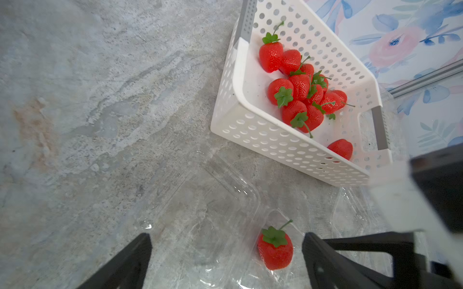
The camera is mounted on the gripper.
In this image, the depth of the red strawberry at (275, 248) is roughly 7.0 inches.
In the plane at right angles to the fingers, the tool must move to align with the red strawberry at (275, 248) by 2.1 inches right and 3.3 inches down.
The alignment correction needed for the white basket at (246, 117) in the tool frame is 0.7 inches right and 1.7 inches up.
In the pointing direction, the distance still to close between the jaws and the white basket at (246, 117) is 3.1 inches.
